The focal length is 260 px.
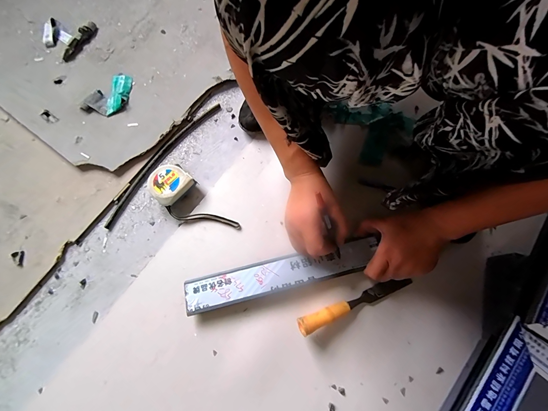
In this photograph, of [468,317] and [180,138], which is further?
[180,138]

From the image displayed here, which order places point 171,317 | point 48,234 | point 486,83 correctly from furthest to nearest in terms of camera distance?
point 48,234, point 171,317, point 486,83

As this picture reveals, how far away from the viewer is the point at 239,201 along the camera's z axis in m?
0.47

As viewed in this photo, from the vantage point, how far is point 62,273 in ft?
1.44

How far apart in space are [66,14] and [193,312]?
0.77m

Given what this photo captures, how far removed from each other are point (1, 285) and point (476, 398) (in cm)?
66.7

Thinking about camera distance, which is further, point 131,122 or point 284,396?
point 131,122

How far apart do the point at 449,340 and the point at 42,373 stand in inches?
24.16

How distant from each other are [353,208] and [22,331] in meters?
0.56

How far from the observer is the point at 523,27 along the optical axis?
0.432 feet

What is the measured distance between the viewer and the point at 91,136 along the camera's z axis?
1.677 feet

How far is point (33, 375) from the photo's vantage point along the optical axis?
396mm

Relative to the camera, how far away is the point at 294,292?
0.42 metres

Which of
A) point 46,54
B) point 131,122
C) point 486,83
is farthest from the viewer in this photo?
point 46,54

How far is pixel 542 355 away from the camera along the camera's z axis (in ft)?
0.91

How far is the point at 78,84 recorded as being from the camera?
55.9 centimetres

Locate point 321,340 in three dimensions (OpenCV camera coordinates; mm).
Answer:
(71, 202, 395)

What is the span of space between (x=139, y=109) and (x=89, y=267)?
1.025 feet

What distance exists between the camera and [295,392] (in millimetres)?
377

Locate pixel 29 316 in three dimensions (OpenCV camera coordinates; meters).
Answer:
(-0.390, 0.178, 0.422)

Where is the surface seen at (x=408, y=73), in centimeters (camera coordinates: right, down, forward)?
(8.4, -8.3, 16.7)

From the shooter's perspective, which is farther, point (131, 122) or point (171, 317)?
point (131, 122)

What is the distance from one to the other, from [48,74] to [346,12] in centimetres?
70.8
